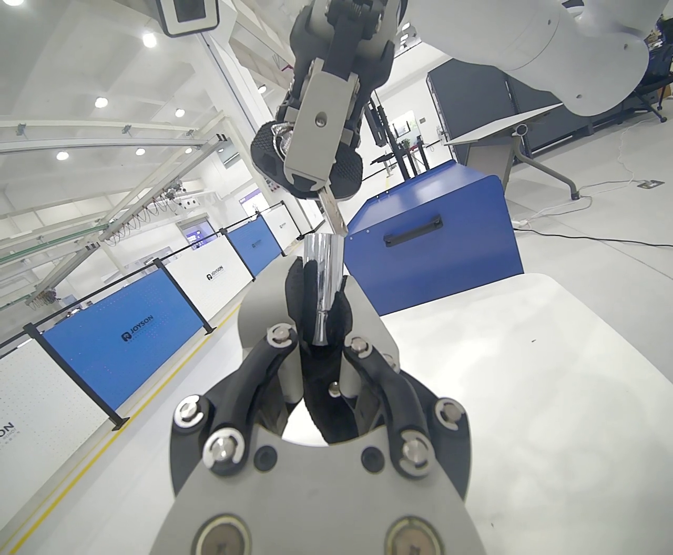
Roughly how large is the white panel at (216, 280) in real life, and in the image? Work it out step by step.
Physical span ≈ 94.0 cm
Edge pixels: (194, 250), (231, 300)
Span in pixels = √((231 − 194)² + (300 − 250)²) = 62 px
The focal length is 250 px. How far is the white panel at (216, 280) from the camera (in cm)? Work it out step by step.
Depth = focal length × physical span ÷ span in pixels = 250 × 94.0 ÷ 62 = 379.0 cm
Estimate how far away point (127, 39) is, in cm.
314.0
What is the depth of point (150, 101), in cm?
429.1
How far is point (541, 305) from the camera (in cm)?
43.2
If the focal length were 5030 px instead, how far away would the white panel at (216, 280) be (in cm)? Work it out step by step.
Depth = focal length × physical span ÷ span in pixels = 5030 × 94.0 ÷ 62 = 7626.1 cm
